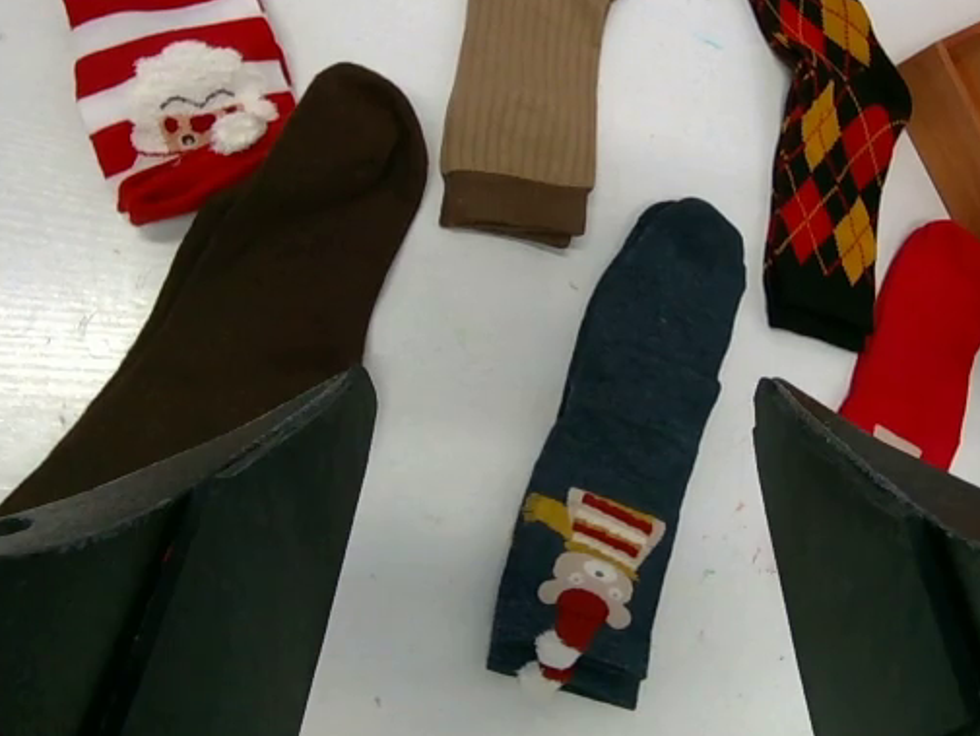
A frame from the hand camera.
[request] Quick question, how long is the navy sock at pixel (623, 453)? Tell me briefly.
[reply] I'd guess 9.6 inches.
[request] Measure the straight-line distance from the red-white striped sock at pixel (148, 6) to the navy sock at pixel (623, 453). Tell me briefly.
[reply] roughly 11.4 inches
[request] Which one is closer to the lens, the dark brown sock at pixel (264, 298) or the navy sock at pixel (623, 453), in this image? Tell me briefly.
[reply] The dark brown sock is the nearer one.
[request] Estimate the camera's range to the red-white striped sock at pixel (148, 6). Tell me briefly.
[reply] 12.5 inches from the camera.
